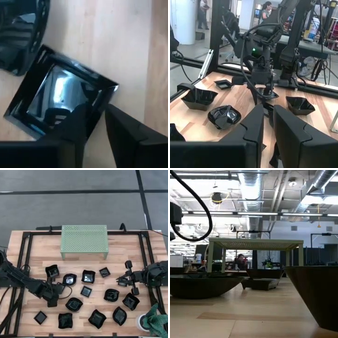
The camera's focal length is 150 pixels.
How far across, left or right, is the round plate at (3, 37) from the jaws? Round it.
left: 3 inches
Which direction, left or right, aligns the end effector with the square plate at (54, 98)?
left
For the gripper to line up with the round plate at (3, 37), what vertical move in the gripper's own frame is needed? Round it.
up: 2 inches
